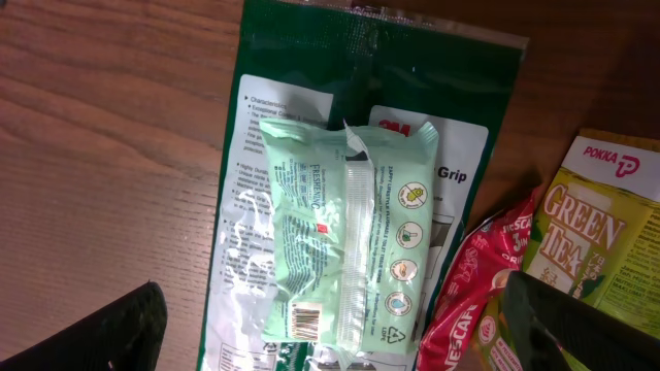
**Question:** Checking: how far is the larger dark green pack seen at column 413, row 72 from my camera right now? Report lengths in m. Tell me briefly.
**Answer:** It's about 0.164 metres away.

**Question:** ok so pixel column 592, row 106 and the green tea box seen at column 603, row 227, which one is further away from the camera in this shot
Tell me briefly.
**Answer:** Pixel column 592, row 106 is deeper.

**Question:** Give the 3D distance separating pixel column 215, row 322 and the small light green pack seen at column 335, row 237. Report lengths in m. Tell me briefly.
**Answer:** The distance is about 0.108 metres.

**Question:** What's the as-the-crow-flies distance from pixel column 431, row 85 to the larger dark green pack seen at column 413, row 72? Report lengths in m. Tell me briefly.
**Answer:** ~0.011 metres

